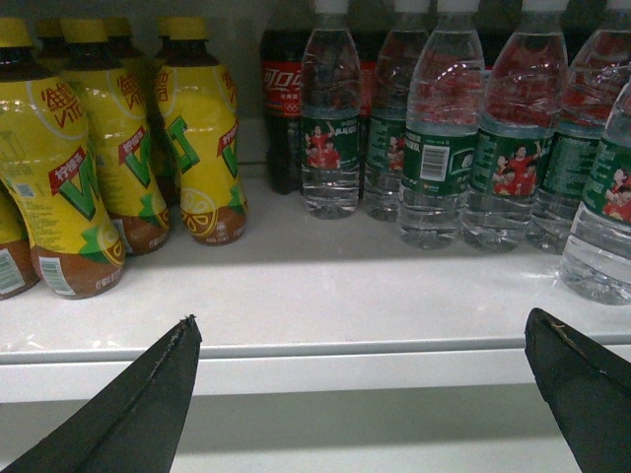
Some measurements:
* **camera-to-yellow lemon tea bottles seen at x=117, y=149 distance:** 0.32 m
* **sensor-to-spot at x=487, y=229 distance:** 0.38 m
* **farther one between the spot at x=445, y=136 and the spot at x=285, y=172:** the spot at x=285, y=172
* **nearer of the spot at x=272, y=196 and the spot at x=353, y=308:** the spot at x=353, y=308
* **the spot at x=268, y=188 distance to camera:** 0.52 m
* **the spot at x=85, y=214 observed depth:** 0.30 m
